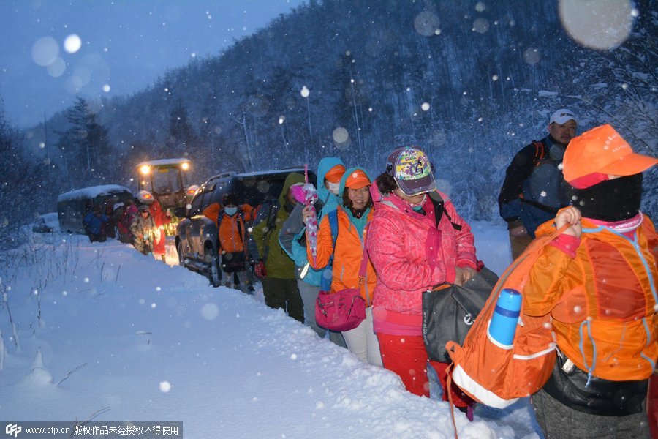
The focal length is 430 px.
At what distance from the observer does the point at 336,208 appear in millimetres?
3879

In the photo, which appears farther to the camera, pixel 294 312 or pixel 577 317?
pixel 294 312

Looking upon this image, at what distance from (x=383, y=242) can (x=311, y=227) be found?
3.85ft

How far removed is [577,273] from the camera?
72.7 inches

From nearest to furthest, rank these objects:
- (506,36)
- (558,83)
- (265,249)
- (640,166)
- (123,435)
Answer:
(640,166)
(123,435)
(265,249)
(558,83)
(506,36)

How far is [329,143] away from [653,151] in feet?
133

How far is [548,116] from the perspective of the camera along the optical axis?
672 inches

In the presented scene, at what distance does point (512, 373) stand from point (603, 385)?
1.49 feet

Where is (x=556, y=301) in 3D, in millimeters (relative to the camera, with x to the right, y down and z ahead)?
(986, 353, 1848)

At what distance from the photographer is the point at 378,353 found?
12.1 ft

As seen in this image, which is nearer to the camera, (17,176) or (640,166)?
(640,166)

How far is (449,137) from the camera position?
28.0 m

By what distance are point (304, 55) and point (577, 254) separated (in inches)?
2707

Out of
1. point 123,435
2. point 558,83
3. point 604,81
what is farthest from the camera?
point 558,83

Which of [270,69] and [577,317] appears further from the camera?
[270,69]

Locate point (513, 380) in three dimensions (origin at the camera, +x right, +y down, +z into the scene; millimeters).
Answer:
(783, 684, 1811)

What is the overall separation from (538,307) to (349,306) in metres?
1.80

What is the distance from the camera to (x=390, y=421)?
2.50m

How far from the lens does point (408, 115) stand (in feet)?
176

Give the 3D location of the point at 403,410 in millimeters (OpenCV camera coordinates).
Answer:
(459, 1167, 2615)

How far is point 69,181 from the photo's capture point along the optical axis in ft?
232

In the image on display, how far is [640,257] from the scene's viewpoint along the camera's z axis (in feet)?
6.06

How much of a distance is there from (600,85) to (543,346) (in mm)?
12166
